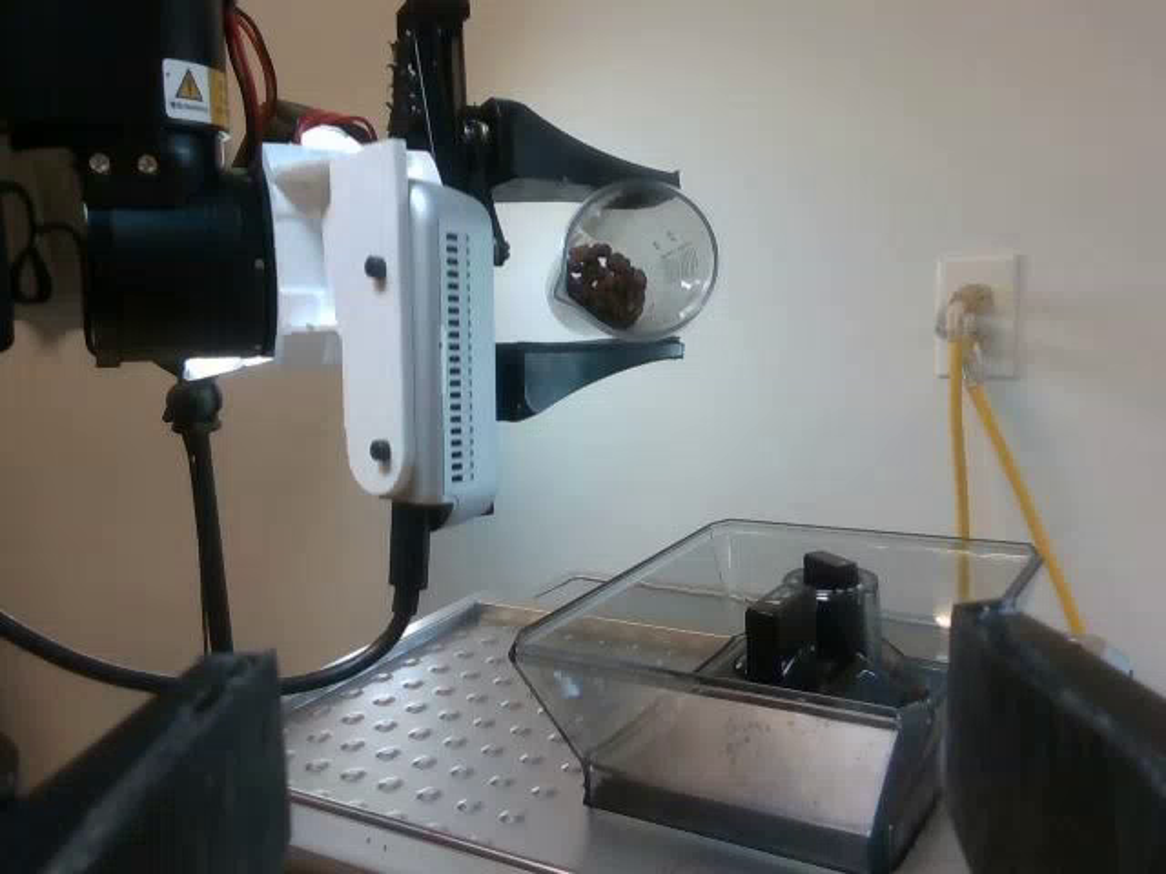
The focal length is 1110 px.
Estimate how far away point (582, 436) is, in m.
1.389
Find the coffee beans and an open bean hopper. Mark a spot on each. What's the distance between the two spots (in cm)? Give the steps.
Coffee beans: pixel (607, 284), depth ≈ 37.6 cm
Open bean hopper: pixel (695, 729), depth ≈ 33.7 cm
Offset across the image ≈ 14.3 cm
Depth offset = 37.6 - 33.7 = 3.9 cm
Total distance = sqrt(offset across the image^2 + depth offset^2) = sqrt(14.3^2 + 3.9^2) = 14.8 cm
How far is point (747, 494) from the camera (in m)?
1.282
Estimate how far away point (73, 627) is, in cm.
202.6
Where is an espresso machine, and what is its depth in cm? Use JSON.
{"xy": [421, 720], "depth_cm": 44.7}
